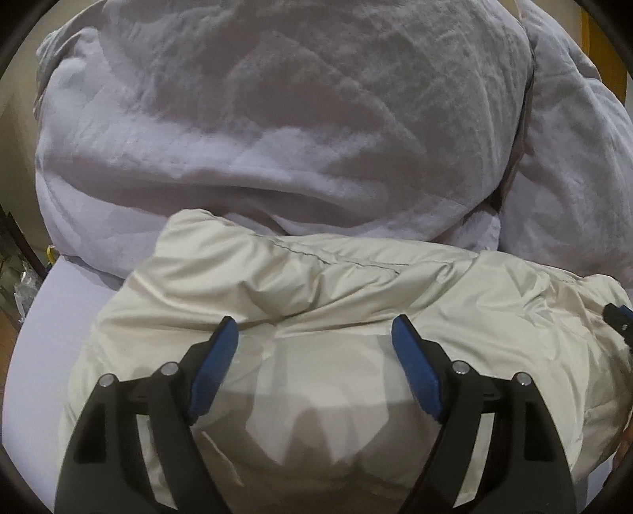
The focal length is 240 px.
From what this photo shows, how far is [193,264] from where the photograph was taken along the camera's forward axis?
0.399ft

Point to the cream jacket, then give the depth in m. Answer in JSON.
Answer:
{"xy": [316, 300], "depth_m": 0.133}

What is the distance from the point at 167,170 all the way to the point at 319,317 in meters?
0.144

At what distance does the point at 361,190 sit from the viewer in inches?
6.30

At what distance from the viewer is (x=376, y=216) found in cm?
17.5

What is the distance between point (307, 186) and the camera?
0.153m

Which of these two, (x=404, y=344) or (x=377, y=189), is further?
(x=377, y=189)

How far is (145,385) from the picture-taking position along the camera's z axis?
0.209 feet

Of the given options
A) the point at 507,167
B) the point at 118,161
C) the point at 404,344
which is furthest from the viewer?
the point at 507,167

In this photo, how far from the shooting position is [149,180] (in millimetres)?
146

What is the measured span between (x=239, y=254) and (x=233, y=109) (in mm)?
93

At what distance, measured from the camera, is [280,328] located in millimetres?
134

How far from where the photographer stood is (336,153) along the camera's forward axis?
5.63 inches

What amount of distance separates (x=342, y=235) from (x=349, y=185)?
3.6cm

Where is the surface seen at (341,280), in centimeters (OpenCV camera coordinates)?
(1.5, 1.3, 13.6)

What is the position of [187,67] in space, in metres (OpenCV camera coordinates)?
(-0.084, -0.124, 0.105)

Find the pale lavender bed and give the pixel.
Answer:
(28, 356)

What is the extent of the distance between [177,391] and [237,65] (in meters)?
0.166

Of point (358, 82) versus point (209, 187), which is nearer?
point (358, 82)
